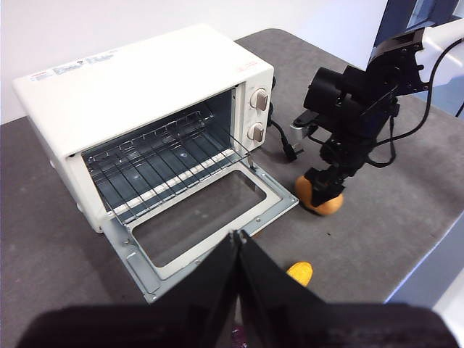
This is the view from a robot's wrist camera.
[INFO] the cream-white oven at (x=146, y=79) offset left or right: Left: 142mm
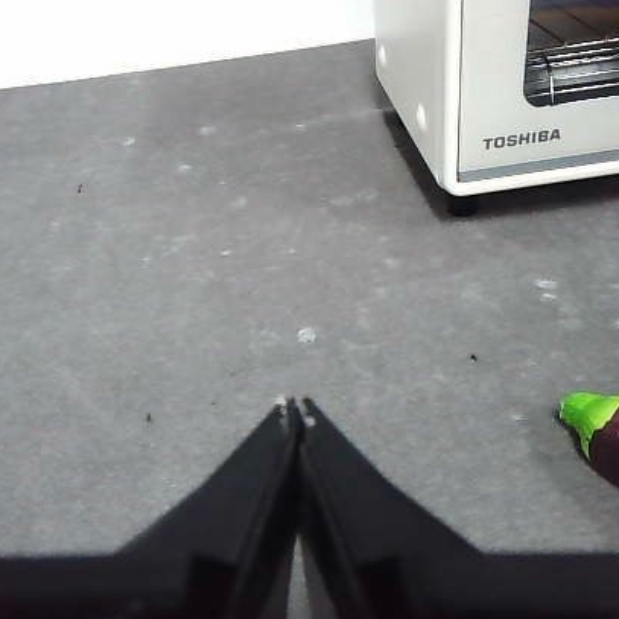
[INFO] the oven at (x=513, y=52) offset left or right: Right: 106mm
